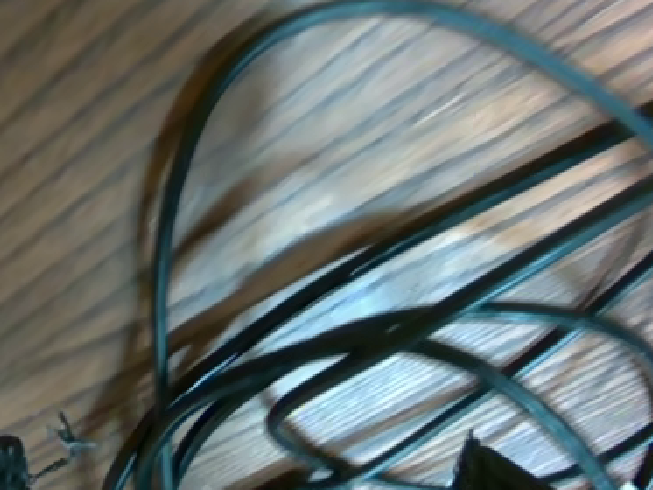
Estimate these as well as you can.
estimated depth of the surface at column 351, row 401	16.3 cm
nearest to cam (the surface at column 95, row 153|the surface at column 531, row 261)	The surface at column 95, row 153
range to the surface at column 464, row 471	9.5 cm
measured depth of the surface at column 365, row 44	12.0 cm
depth at the surface at column 608, row 434	19.7 cm
measured depth of the surface at column 123, row 105	11.2 cm
estimated 3D distance, the surface at column 95, row 153 to the surface at column 365, row 44	6.0 cm
